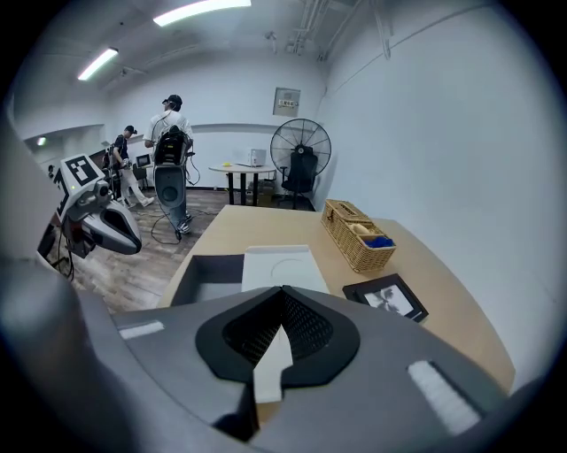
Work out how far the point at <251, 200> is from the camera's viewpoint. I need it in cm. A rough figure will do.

242 cm

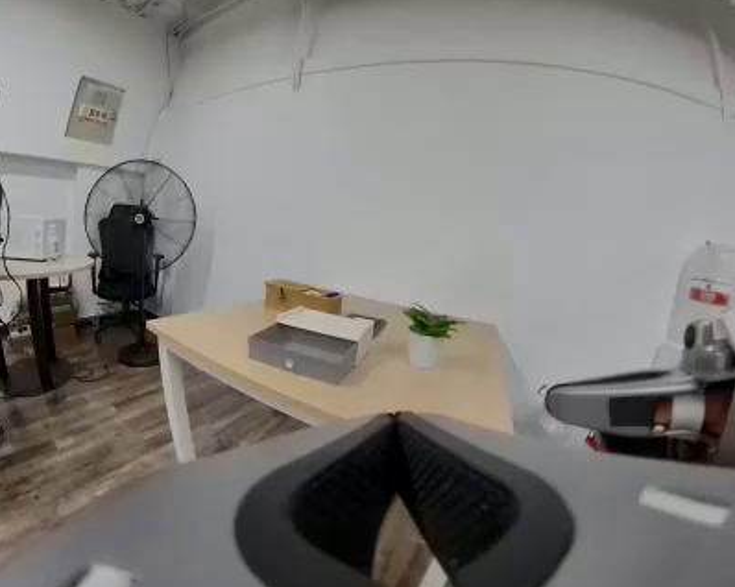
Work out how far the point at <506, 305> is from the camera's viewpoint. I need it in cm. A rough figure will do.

124 cm

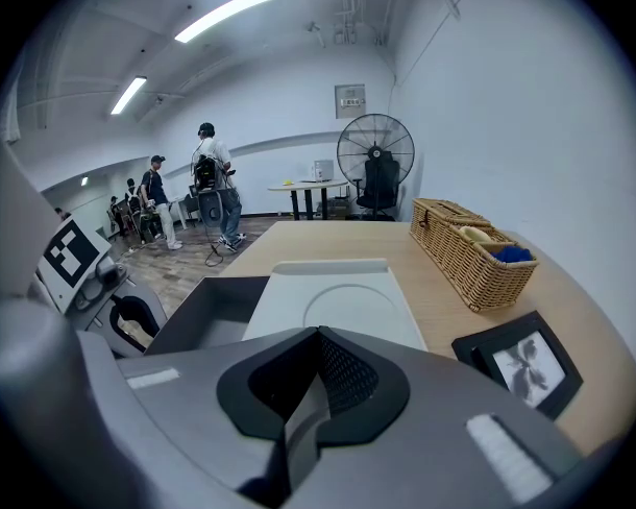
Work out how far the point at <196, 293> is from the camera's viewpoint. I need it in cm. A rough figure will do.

19 cm

